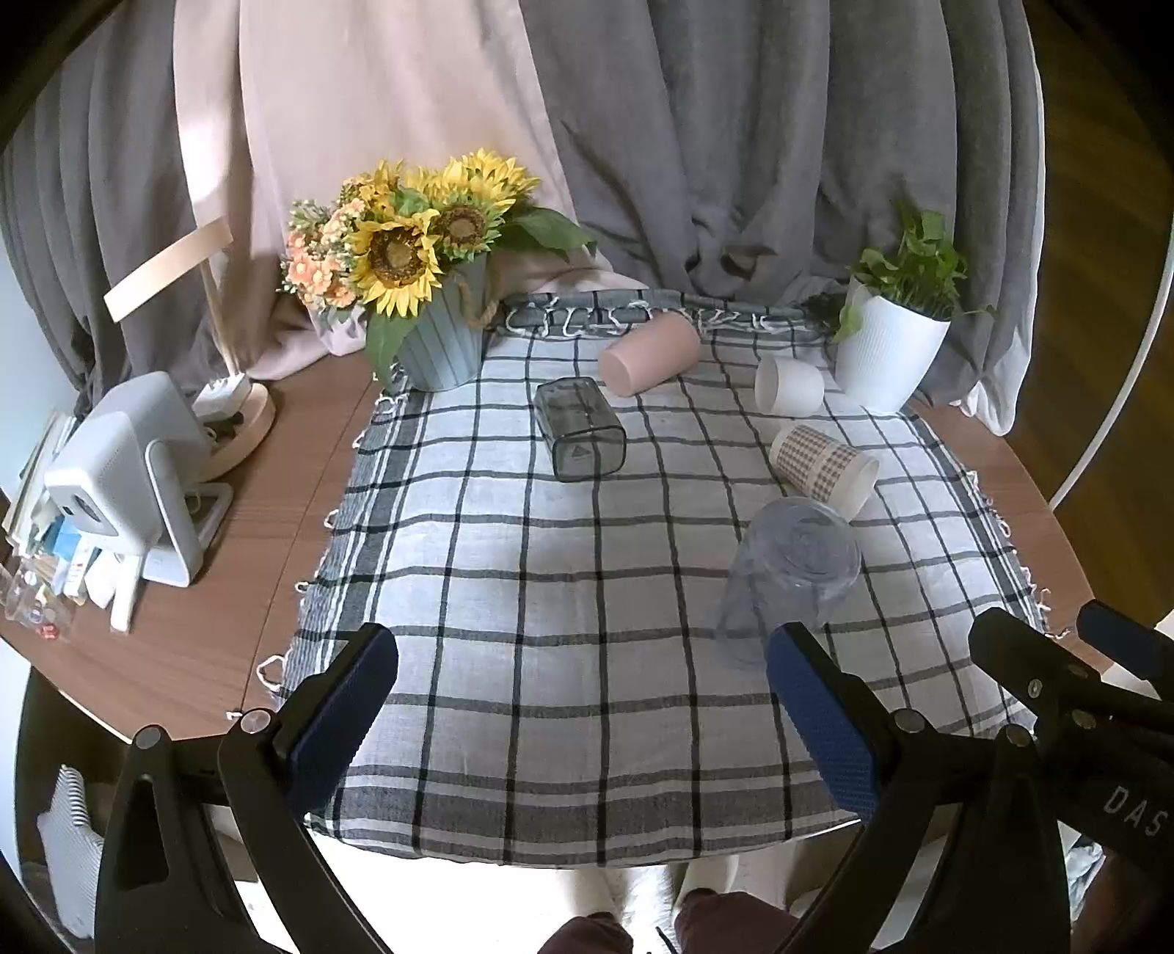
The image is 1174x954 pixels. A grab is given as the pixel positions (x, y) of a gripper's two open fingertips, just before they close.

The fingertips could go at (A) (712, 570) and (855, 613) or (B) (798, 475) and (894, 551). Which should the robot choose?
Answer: A

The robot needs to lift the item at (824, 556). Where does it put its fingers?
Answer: [[728, 532], [853, 614]]

